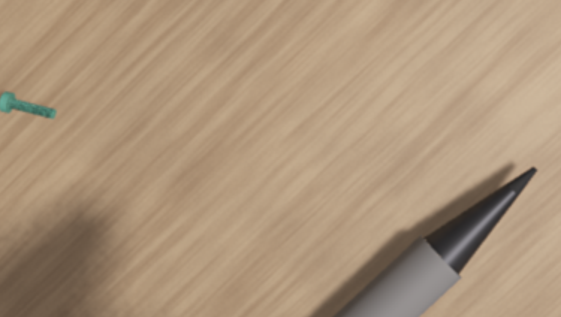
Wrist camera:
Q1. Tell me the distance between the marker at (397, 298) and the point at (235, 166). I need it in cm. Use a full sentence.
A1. The segment joining the marker at (397, 298) and the point at (235, 166) has a length of 6.9 centimetres.

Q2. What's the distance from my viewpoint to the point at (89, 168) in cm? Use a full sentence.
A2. Relative to the camera, the point at (89, 168) sits at a depth of 25.5 centimetres.

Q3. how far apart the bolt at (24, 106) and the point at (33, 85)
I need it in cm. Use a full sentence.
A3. distance from the bolt at (24, 106) to the point at (33, 85) is roughly 0.9 centimetres

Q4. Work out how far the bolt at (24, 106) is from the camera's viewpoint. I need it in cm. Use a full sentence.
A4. Along the camera's viewing axis, the bolt at (24, 106) is 24.8 centimetres out.

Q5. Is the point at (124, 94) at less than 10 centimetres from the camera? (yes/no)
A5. no

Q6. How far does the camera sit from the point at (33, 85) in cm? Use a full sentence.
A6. The estimated depth of the point at (33, 85) from the camera is 25.3 centimetres.

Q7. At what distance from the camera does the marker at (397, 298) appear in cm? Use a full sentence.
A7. The marker at (397, 298) has a depth from the camera of 23.5 centimetres.

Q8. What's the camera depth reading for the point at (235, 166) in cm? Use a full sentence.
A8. The point at (235, 166) sits 25.2 centimetres from the camera.

